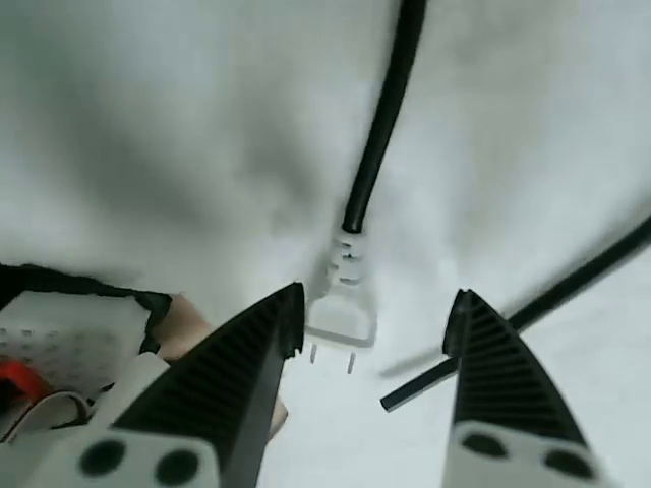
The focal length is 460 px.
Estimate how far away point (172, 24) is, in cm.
11.9
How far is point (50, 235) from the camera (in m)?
0.165
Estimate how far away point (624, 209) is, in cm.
12.9
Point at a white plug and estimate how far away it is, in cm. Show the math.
Position in the image: (342, 317)
Opposite edges: (315, 298), (375, 306)
Span in pixels = sqrt((375 - 315)^2 + (306 - 298)^2) = 61 px
Physical span: about 2.1 cm
Distance = focal length * physical span / span in pixels = 460 * 2.1 / 61 = 15.8 cm
